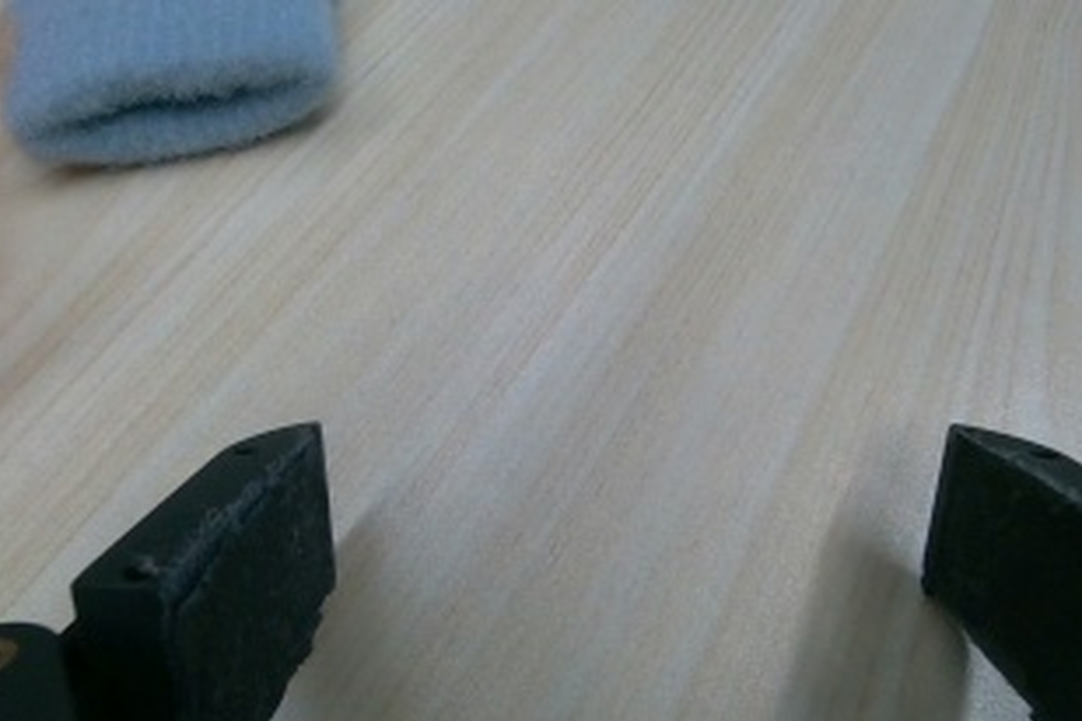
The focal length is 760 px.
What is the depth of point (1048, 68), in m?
0.154
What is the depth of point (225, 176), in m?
0.139
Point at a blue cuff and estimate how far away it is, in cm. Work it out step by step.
Pixel: (152, 78)
Opposite edges: (8, 82), (330, 82)
Size in pixels = 330 - 8 = 322 px
Actual size ≈ 5.3 cm
Distance = focal length × actual size / size in pixels = 760 × 5.3 / 322 = 12.5 cm
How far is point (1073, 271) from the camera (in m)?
0.130
